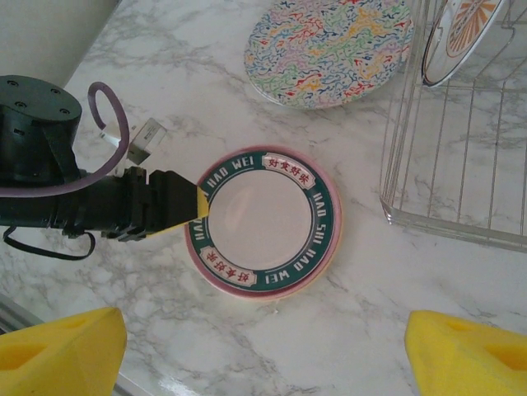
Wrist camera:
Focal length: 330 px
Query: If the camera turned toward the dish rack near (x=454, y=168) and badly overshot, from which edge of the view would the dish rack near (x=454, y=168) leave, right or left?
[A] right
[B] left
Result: B
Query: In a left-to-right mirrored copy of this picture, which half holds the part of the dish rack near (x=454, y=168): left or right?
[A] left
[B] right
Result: A
